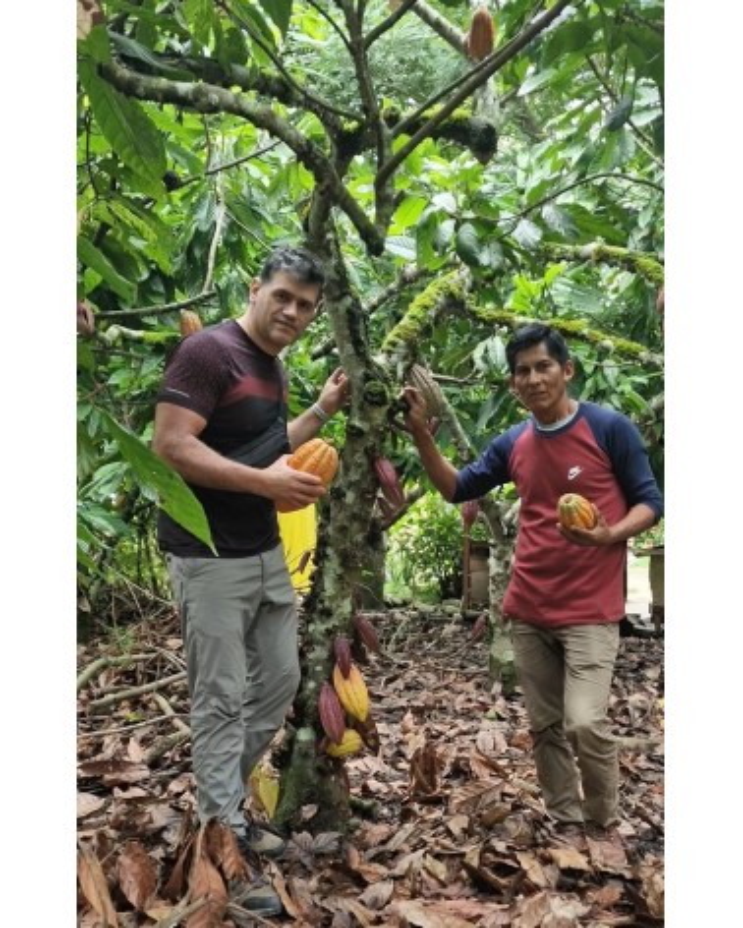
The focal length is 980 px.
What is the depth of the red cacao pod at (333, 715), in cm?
209.2
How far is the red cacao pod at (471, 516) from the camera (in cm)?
361.2
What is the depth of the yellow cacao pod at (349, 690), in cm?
212.7
